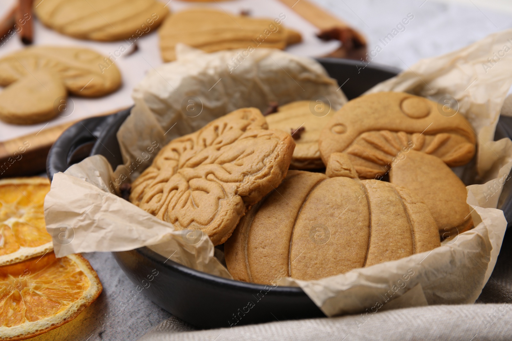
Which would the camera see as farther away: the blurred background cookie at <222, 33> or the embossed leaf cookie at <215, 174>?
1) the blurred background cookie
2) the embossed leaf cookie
1

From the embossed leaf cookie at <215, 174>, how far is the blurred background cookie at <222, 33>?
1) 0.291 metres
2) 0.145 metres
2

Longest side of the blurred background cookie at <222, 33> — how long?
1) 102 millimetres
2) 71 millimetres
2

